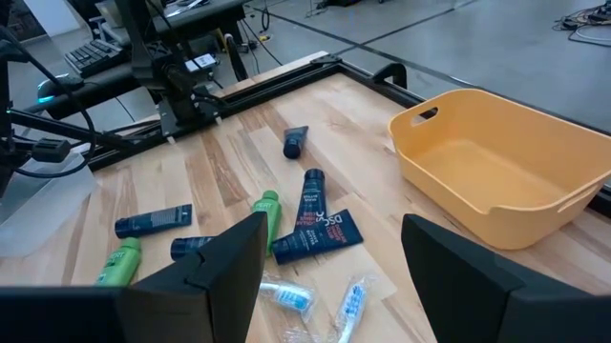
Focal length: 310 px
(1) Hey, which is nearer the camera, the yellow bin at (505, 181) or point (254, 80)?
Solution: Going with the yellow bin at (505, 181).
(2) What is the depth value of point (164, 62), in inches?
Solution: I'd estimate 23.1 in.
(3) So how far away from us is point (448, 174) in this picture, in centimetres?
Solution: Depth: 41.3 cm.
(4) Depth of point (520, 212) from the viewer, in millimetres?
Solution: It's 264 mm away.
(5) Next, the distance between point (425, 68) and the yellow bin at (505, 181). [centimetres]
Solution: 255.2 cm
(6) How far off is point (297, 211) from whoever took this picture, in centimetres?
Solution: The camera is 42.5 cm from point (297, 211).
